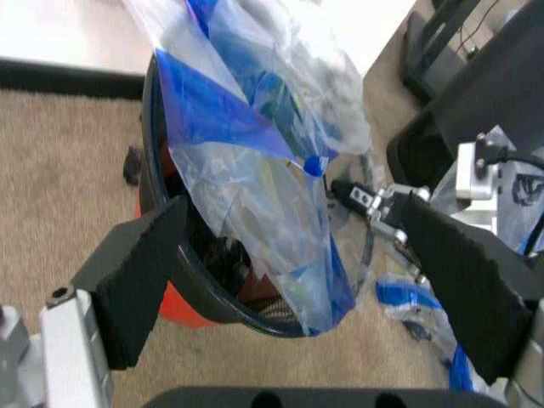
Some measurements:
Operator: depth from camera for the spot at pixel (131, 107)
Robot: 0.555 m
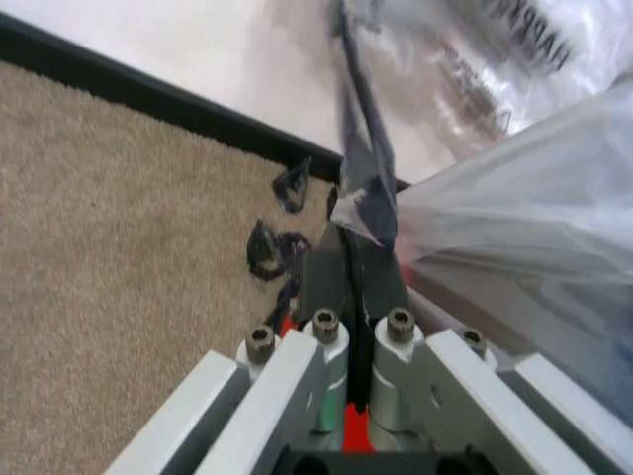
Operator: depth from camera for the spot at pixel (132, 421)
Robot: 0.315 m
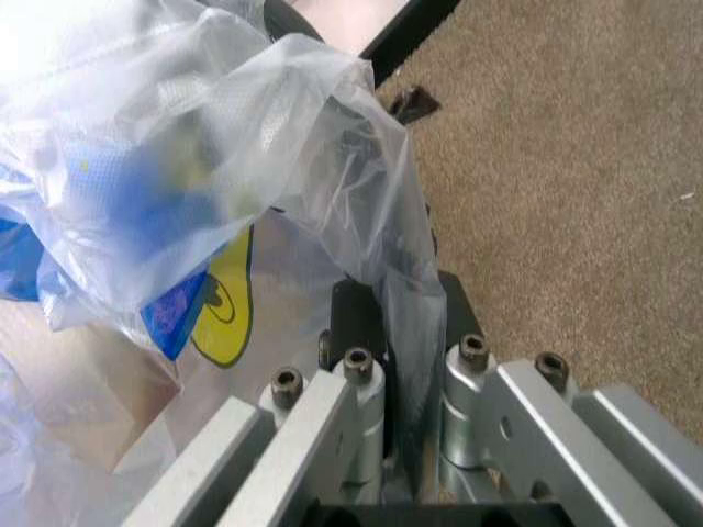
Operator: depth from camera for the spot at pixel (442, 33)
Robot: 0.461 m
